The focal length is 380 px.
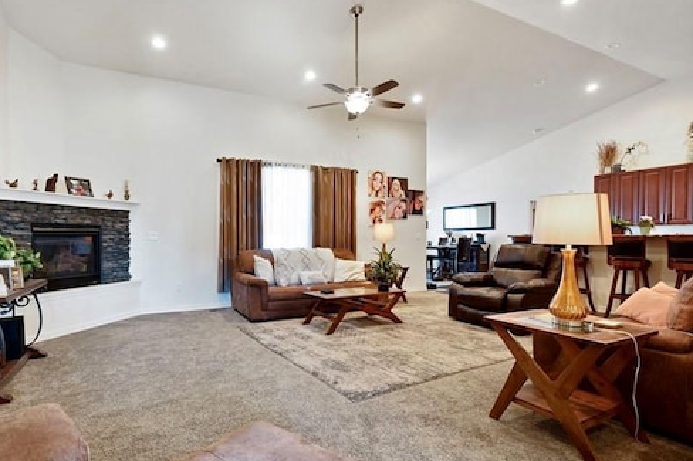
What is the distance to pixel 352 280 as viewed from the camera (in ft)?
18.7

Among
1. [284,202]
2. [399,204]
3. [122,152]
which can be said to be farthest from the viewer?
[399,204]

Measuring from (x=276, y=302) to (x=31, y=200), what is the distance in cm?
295

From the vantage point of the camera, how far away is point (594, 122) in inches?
317

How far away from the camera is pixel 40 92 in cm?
425

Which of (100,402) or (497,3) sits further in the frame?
(497,3)

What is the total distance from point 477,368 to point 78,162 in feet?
16.9

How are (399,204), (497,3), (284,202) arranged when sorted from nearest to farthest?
(497,3) → (284,202) → (399,204)

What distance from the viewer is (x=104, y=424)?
2027 millimetres

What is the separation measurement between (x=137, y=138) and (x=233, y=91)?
1.62 metres

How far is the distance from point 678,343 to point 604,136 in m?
7.01

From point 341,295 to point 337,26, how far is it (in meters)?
3.05

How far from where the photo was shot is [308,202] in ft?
21.1

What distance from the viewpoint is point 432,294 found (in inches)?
286

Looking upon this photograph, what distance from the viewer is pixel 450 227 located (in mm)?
11137

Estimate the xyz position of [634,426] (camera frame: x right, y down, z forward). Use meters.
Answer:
(1.54, 1.07, 2.17)

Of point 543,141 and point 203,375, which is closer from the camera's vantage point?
point 203,375

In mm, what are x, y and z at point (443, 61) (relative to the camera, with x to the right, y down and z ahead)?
(1270, -2257, 5390)

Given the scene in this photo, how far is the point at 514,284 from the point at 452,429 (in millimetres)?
2860

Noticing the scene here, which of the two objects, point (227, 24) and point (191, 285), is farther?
point (191, 285)

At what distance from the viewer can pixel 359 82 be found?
5.84 meters

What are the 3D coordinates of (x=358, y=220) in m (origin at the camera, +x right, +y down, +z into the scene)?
(0.18, -0.17, 7.08)

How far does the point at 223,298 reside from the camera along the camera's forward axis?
5.72 metres
